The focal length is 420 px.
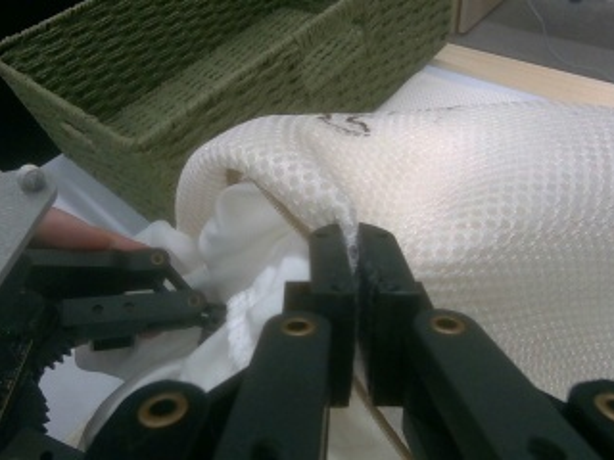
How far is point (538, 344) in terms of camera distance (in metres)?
0.158

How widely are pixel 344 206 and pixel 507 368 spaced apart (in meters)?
0.062

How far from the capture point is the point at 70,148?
1.286 ft

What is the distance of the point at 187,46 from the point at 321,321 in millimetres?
517

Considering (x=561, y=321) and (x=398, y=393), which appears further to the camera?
(x=561, y=321)

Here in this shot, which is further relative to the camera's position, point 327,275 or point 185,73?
point 185,73

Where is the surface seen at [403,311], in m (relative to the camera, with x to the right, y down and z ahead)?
(0.018, 0.015, 0.076)

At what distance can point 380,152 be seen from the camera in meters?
0.169

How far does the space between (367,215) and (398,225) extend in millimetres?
12

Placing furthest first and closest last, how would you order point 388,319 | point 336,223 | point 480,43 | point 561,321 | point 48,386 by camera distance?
1. point 480,43
2. point 48,386
3. point 561,321
4. point 336,223
5. point 388,319

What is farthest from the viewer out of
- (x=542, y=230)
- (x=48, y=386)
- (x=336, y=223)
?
(x=48, y=386)

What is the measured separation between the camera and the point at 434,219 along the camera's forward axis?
139 mm

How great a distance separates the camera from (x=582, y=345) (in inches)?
6.42

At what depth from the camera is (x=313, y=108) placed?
13.96 inches

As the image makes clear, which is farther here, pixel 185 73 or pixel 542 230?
pixel 185 73

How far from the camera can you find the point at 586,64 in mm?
1455

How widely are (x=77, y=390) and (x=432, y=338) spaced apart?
1.040 feet

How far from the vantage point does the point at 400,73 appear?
0.430 metres

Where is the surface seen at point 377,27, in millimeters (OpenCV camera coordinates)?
(63, -181, 371)

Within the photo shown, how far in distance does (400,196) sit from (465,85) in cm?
34.3

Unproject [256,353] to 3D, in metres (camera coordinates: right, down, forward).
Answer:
(-0.008, 0.019, 0.063)

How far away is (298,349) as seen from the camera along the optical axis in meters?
0.064

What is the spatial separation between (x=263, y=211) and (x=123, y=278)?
0.071 metres
